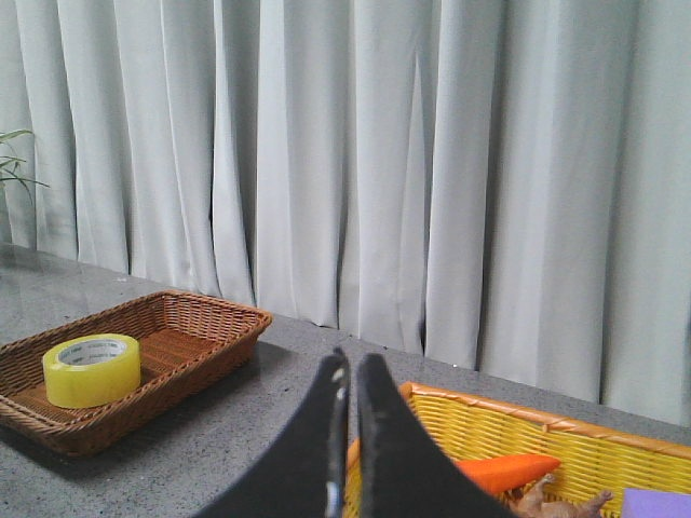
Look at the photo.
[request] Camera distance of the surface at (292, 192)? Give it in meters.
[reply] 0.833 meters
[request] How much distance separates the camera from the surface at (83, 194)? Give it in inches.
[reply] 44.2 inches
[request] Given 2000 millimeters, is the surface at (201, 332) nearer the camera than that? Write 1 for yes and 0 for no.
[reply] 1
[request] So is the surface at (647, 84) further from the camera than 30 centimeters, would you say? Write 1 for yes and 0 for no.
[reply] 1
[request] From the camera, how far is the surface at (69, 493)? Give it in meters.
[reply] 0.508 meters
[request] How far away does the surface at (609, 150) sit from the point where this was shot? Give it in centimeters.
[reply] 61.8 centimeters
